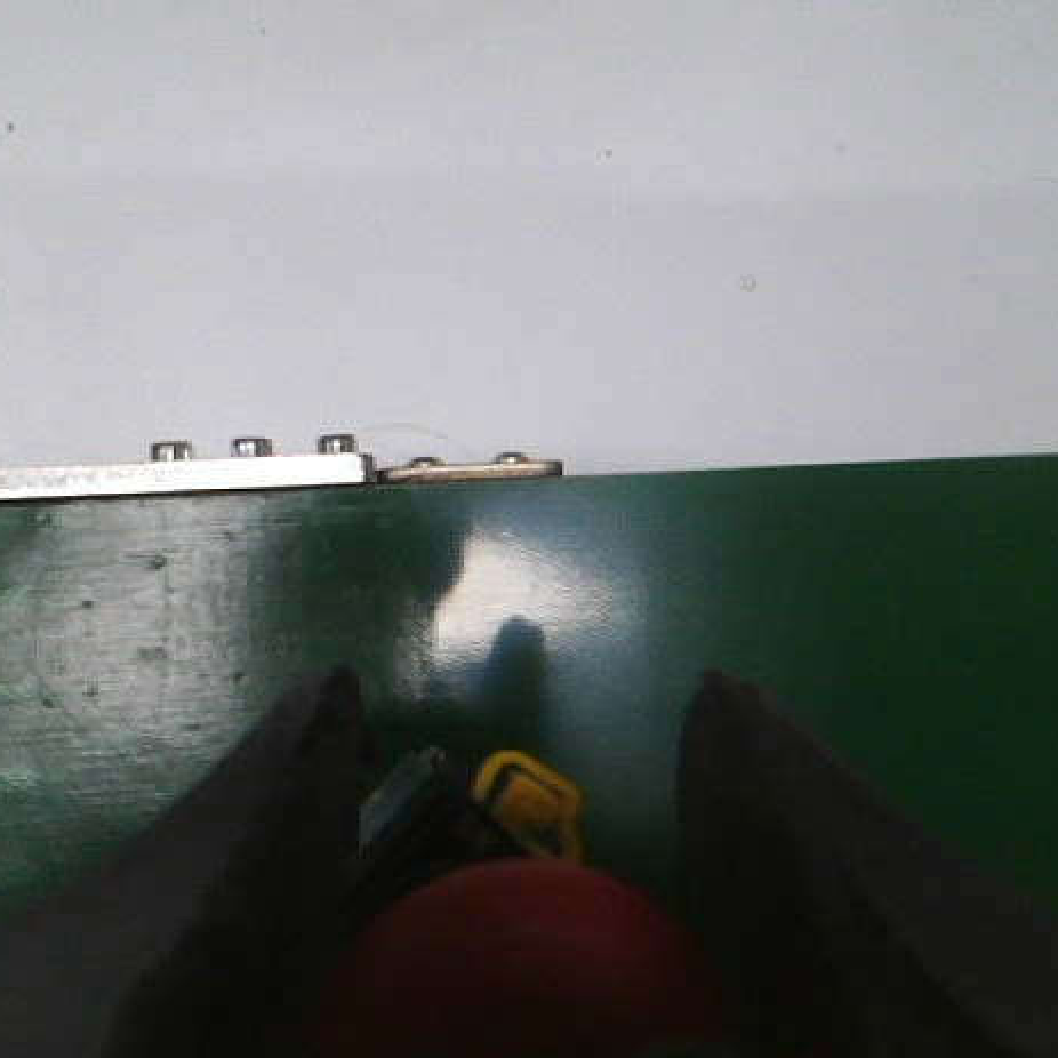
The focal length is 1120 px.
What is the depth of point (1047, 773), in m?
0.20
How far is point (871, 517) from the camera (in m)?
0.20
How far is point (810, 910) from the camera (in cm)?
8.8
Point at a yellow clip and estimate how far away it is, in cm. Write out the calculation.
Pixel: (529, 798)
Opposite edges: (479, 769), (576, 834)
Size in pixels = √((576 - 479)² + (834 - 769)²) = 117 px
Physical size ≈ 2.0 cm
Distance = focal length × physical size / size in pixels = 1120 × 2.0 / 117 = 19.1 cm
